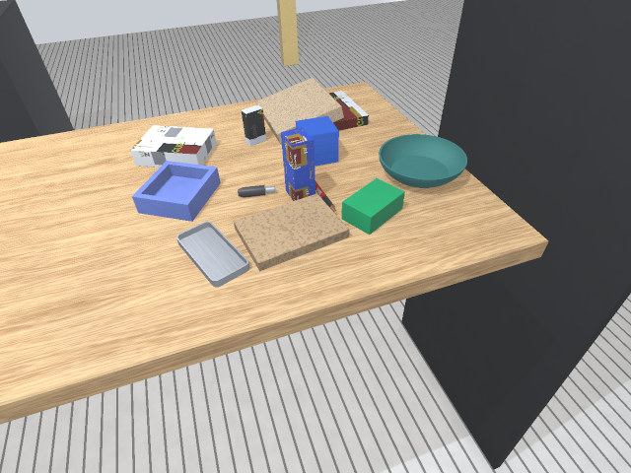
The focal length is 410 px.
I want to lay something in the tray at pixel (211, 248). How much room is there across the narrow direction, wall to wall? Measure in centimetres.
4.2

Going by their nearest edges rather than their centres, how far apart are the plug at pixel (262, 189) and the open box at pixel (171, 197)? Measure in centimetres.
3.6

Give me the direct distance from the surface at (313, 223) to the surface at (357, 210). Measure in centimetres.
5.5

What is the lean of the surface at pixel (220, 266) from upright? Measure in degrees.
90

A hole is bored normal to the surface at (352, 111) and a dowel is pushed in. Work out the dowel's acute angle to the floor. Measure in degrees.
90

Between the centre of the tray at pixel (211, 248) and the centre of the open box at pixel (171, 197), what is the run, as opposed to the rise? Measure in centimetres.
13.0

